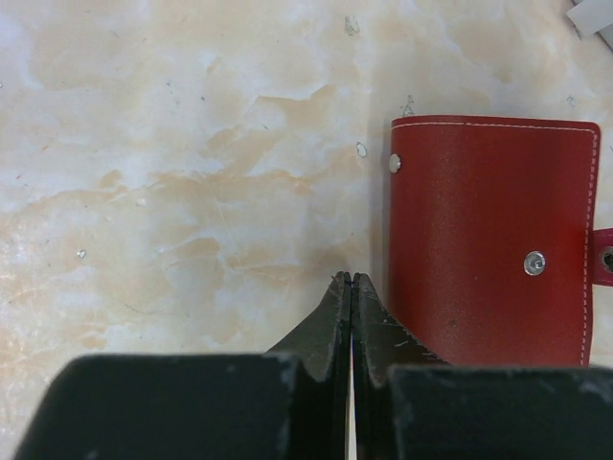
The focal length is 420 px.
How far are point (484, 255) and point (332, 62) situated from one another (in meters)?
0.090

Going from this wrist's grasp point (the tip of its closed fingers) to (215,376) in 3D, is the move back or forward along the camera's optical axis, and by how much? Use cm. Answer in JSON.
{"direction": "back", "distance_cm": 11.3}

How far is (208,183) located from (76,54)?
5.8cm

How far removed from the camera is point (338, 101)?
0.156 metres

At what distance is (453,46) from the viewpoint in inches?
6.40

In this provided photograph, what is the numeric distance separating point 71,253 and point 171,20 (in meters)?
0.085

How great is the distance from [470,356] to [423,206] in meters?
0.056

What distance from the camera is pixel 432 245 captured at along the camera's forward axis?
5.44 inches

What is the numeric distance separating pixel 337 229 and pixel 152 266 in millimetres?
66

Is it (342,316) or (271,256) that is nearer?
(342,316)

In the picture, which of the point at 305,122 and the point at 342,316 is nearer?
the point at 342,316

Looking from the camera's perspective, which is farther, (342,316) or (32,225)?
(32,225)

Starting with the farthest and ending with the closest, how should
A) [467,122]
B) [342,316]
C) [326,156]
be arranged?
[326,156] > [467,122] > [342,316]

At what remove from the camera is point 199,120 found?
0.486 feet

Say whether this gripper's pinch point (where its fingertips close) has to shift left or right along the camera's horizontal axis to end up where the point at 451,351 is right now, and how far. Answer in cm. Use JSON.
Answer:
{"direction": "right", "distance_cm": 3.5}

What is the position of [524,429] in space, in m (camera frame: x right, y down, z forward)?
(0.016, 0.015, 0.029)

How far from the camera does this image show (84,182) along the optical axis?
143 millimetres

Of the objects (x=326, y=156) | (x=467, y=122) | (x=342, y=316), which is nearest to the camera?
(x=342, y=316)

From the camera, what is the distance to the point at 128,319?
0.146 m

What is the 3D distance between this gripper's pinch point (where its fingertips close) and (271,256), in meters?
0.031

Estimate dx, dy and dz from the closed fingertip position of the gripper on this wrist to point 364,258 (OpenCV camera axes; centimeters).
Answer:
(0.6, -0.8, 1.0)

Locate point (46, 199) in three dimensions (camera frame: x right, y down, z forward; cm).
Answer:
(-8.3, -1.0, 14.2)

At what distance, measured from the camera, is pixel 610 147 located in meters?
0.175

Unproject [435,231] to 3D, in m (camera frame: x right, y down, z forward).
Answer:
(0.044, 0.000, 0.138)

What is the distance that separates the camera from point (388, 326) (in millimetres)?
97

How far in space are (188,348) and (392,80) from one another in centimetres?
12.4

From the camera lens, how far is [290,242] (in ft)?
0.505
